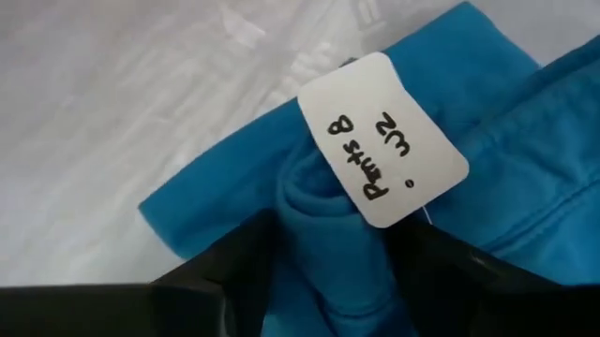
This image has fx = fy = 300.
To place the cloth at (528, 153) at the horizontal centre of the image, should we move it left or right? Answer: left
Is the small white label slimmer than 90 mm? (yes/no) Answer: yes
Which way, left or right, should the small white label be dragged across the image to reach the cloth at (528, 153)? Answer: right
